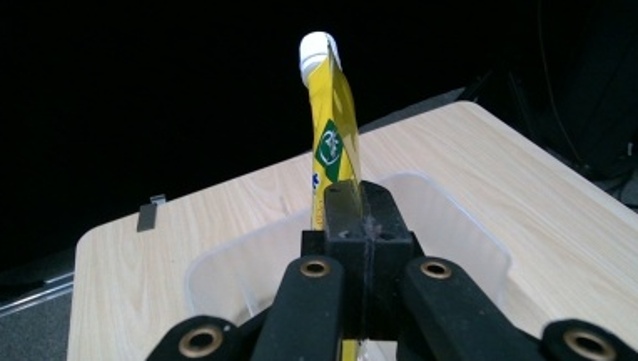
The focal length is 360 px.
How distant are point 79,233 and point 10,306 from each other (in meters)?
0.395

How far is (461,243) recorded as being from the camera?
1.071 ft

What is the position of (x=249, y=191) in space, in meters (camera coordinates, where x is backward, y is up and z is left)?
(-0.482, -0.014, 0.092)

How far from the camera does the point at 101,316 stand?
370mm

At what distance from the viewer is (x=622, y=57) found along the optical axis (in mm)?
1072

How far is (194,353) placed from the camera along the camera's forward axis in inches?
2.07

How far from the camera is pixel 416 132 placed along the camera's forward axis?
540mm

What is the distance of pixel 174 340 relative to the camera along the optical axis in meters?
0.055

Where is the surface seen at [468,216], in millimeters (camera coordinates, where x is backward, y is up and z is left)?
(-307, -30, -126)

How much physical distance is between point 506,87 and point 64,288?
5.566 feet

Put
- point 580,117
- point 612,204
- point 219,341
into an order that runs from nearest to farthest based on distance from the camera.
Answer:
1. point 219,341
2. point 612,204
3. point 580,117

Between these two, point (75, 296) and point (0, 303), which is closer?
point (75, 296)

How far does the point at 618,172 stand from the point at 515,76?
1.591 feet

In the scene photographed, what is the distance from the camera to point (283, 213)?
44.9 centimetres

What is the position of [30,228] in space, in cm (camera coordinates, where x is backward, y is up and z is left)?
(-94.1, -12.5, 75.6)

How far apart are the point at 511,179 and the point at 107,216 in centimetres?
100.8

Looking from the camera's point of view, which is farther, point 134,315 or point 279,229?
point 134,315

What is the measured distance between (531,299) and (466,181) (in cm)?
16.4

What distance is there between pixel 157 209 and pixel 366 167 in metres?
0.282

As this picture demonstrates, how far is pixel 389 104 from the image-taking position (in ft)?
3.991

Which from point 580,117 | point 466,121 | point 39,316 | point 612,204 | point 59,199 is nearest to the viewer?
point 612,204

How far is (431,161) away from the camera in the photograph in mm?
494

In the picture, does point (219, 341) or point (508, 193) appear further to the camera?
point (508, 193)
